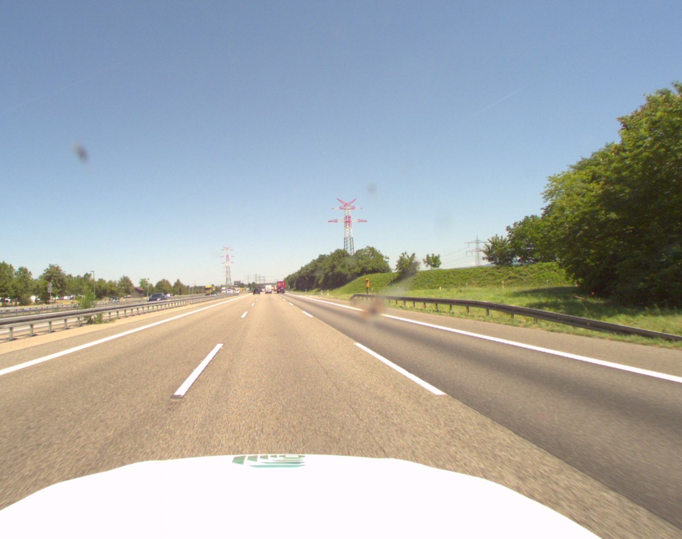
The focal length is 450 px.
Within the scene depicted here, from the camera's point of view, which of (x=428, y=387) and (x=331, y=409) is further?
(x=428, y=387)

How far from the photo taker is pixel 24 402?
17.9 ft

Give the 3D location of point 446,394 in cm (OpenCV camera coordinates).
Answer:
(137, 172, 652)

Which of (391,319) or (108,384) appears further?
(391,319)

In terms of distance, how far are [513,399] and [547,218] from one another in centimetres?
1914

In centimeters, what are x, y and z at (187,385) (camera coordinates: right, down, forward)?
(-247, 181, 677)

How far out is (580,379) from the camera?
7.66 meters

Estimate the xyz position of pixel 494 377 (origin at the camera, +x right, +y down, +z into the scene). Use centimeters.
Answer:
(238, 175, 780)

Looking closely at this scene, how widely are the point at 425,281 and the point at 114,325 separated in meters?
64.3

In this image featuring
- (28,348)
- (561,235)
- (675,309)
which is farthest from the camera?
(561,235)

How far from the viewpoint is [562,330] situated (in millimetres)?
14997

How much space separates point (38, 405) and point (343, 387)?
14.1 feet

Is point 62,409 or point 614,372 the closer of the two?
point 62,409

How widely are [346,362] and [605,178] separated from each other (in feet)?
57.9

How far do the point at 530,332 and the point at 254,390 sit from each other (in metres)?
10.9

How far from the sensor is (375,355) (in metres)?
10.2

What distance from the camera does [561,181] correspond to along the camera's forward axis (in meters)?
31.9

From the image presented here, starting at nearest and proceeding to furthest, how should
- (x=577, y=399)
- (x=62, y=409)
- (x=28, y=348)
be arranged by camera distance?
(x=62, y=409)
(x=577, y=399)
(x=28, y=348)

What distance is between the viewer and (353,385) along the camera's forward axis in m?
7.01

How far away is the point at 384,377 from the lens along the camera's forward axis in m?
7.62

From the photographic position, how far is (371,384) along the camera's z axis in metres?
7.11

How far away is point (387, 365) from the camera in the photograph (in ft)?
29.2

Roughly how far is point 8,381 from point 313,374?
207 inches
